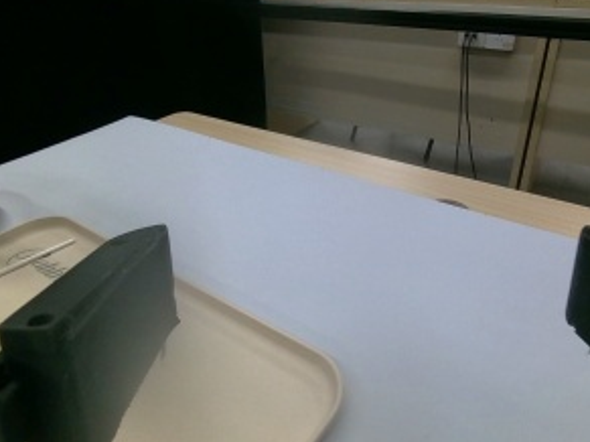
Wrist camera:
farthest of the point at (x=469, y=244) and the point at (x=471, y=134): The point at (x=471, y=134).
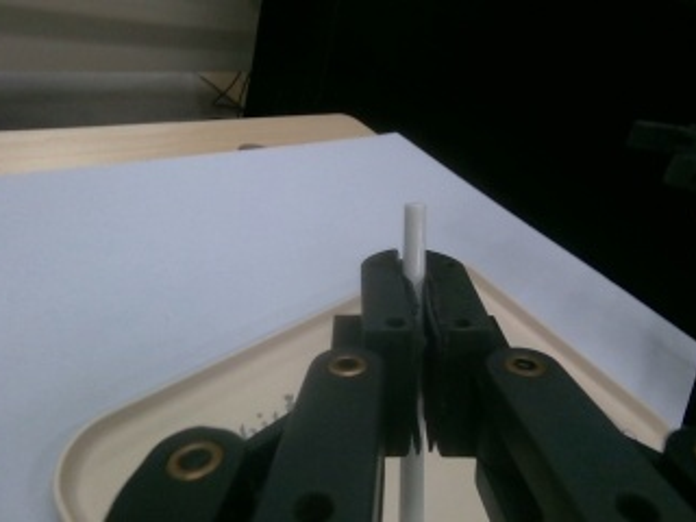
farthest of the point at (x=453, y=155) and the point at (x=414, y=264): The point at (x=453, y=155).
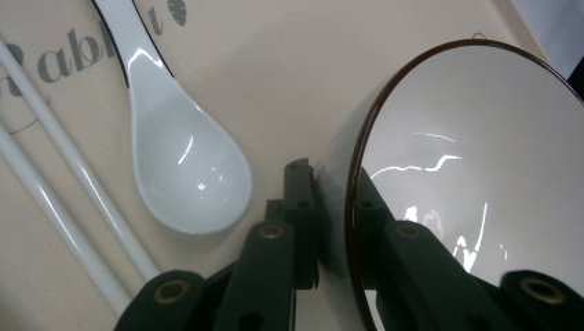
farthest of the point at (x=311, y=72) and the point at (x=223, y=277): The point at (x=311, y=72).
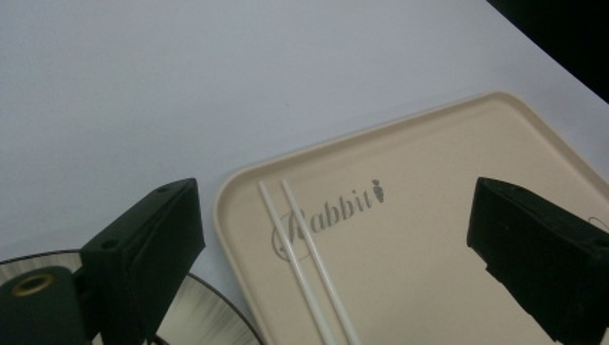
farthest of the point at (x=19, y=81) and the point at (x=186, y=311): The point at (x=19, y=81).
